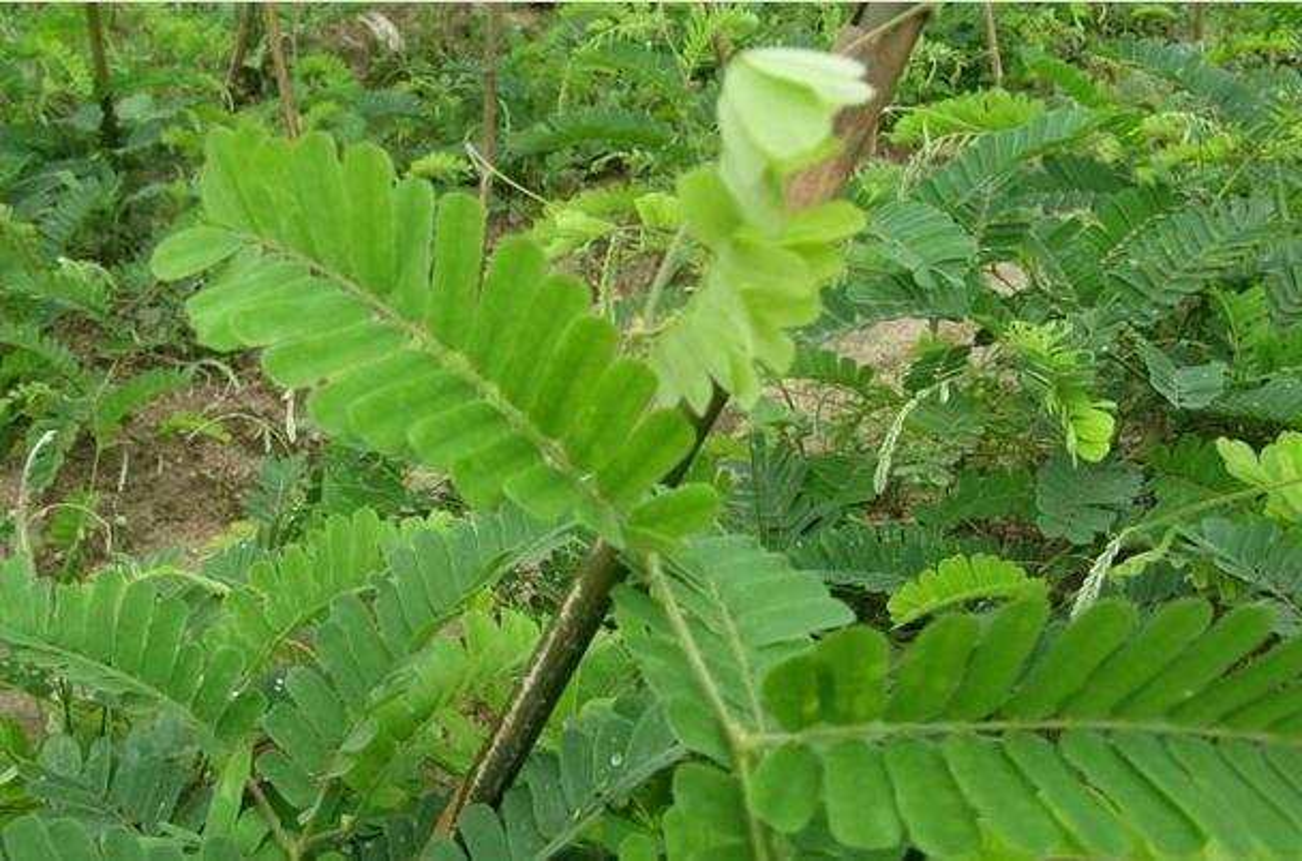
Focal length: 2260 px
Any idea how far the plant stem at [557, 658] is from the young pale green leaf at [759, 225]? In millimetres, please.
Answer: 117
How wide is the young pale green leaf at [759, 225], for grasping purposes? In millimetres, please.
Answer: 23
Identify the one closer to the camera: the plant stem at [557, 658] or the young pale green leaf at [759, 225].
Answer: young pale green leaf
How wide is the plant stem at [557, 658] where the fingers would close on it? In millimetres, please.
Answer: 7
Give me the longest visible dimension of the young pale green leaf at [759, 225]. In millimetres, please.
Answer: 51
